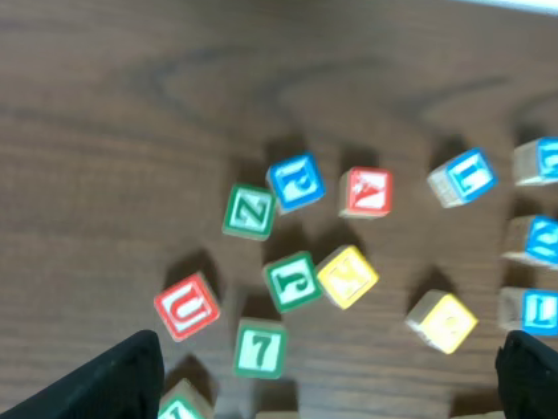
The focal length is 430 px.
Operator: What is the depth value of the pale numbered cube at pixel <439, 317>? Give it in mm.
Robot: ~294 mm
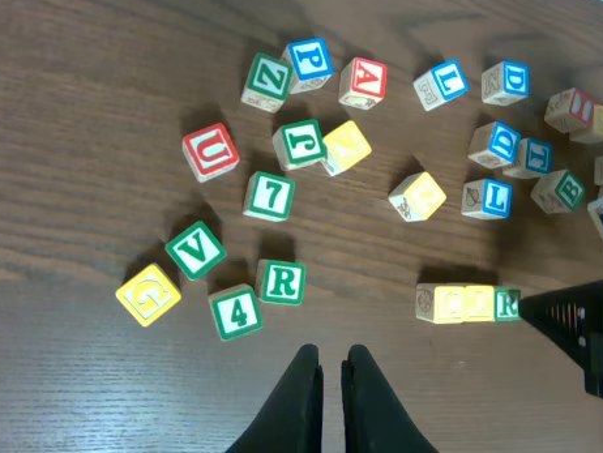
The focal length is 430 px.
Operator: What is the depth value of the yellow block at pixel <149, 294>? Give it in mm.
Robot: ~276 mm
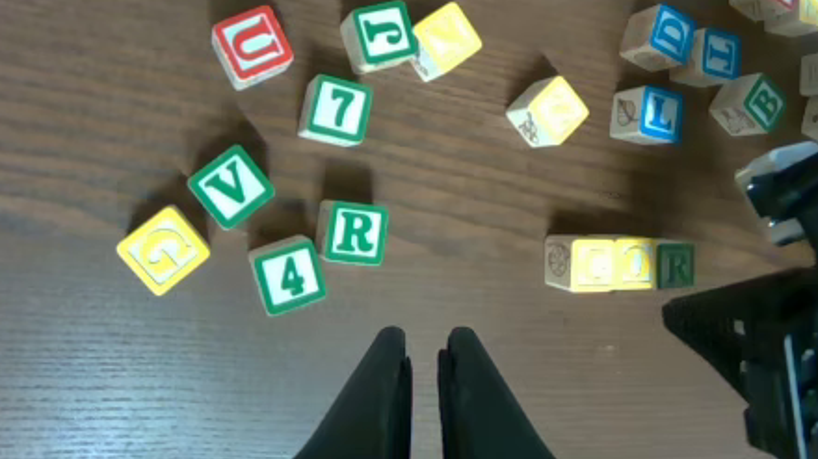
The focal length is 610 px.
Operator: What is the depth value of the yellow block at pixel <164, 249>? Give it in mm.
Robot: ~276 mm
